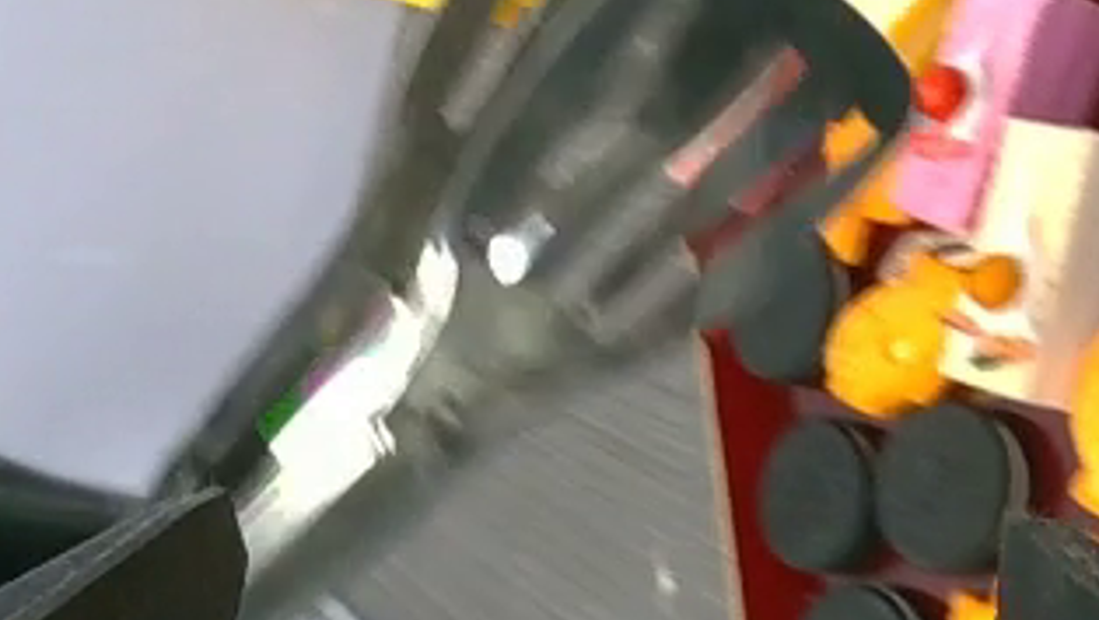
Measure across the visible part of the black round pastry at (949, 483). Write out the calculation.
Physical size ~ 4.4 cm
Endpoints: (911, 561), (984, 414)
Size in pixels = sqrt((984 - 911)**2 + (561 - 414)**2) = 164 px
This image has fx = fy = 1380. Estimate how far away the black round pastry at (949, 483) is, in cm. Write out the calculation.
Depth = focal length * physical size / size in pixels = 1380 * 4.4 / 164 = 37.0 cm
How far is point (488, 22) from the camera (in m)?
0.18
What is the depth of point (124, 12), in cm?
69.2
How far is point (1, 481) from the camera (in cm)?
24.8
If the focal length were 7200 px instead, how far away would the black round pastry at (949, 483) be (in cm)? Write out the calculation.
Depth = focal length * physical size / size in pixels = 7200 * 4.4 / 164 = 193.2 cm
